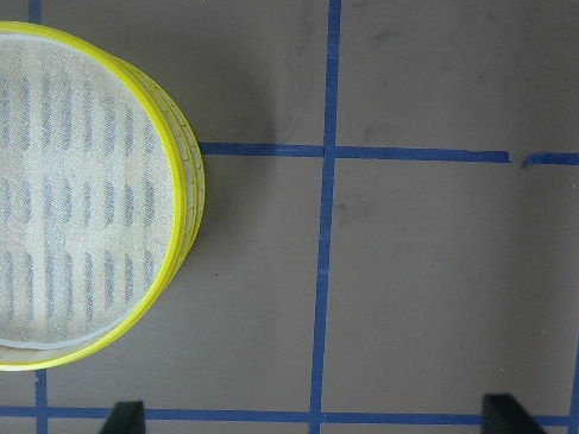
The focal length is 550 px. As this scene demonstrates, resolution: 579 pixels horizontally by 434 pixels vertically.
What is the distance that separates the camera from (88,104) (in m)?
0.359

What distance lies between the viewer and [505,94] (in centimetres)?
45.8

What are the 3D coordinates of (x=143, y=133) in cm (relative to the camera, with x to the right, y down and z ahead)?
(-9.8, -5.6, 36.3)

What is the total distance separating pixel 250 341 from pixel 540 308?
256mm

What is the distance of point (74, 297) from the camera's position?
1.251 feet

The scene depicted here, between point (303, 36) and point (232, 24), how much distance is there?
0.191ft

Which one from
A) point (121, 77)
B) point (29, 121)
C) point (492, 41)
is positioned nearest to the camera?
point (121, 77)

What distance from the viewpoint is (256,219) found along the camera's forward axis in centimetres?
46.5

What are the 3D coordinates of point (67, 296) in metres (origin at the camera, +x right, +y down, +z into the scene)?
(-0.155, 0.056, 0.381)

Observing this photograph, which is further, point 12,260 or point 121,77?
point 12,260

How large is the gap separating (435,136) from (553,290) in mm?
173

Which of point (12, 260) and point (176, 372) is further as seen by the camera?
point (176, 372)

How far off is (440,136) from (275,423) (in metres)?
0.291

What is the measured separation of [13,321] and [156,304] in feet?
0.396

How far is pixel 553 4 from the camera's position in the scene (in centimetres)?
44.7

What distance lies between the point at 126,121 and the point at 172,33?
113mm

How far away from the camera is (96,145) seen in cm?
36.5

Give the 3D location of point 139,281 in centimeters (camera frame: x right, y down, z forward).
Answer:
(-10.4, 4.5, 38.0)

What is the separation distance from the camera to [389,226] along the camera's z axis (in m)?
0.472

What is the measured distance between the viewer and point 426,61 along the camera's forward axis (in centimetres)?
45.0

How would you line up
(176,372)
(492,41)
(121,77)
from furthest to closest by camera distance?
(176,372) → (492,41) → (121,77)

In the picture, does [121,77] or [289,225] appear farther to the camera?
[289,225]

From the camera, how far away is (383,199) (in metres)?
0.467
